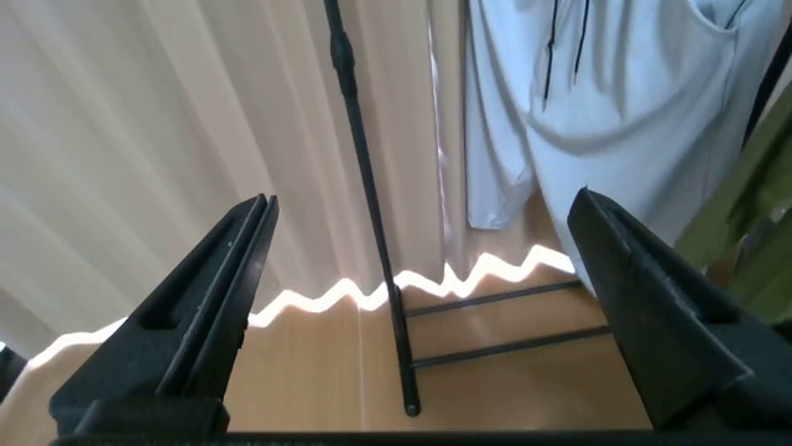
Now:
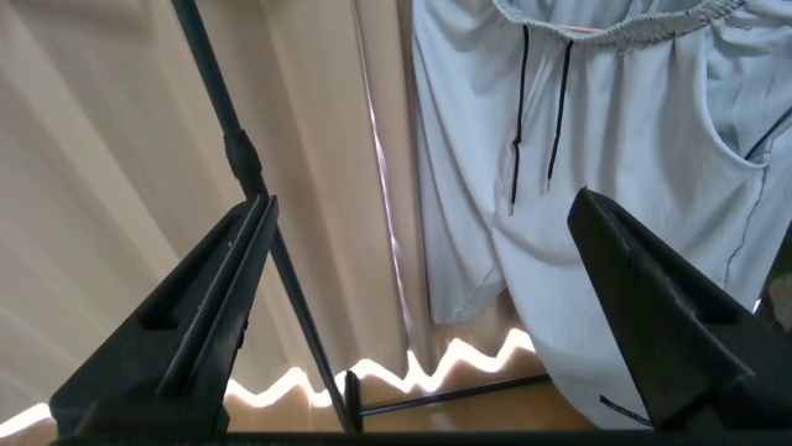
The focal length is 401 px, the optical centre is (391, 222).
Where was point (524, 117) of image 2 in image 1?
[557, 21]
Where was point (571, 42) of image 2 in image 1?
out of view
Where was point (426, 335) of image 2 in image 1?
[463, 242]
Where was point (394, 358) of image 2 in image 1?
[432, 267]
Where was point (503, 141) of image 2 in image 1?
[539, 45]
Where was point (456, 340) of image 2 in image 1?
[485, 253]
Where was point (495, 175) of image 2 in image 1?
[531, 78]
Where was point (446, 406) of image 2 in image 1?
[479, 310]
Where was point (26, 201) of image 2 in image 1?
[151, 110]
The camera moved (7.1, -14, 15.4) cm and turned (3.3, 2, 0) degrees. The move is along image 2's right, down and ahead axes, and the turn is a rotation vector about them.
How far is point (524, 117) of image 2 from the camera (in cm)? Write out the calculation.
Match in image 1: (557, 21)
Lens distortion: small
With the camera's turn undone = (557, 21) rotated by (-3.3, -2, 0) degrees = (537, 52)
Parallax in y = 52 − 117 = -65 px
Pixels from centre = 52 − 222 = -170 px
Depth = (focal length × move down − pixels from centre × move ahead) / parallax = (401 × (-14) − (-170) × 15.4) / (-65) = (-5614 − (-2618)) / (-65) = -2996 / (-65) = 46.1 cm
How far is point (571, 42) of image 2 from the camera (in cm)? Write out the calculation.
Match in image 1: out of view, so can't triangulate
Estimated depth ≈ 37.2 cm
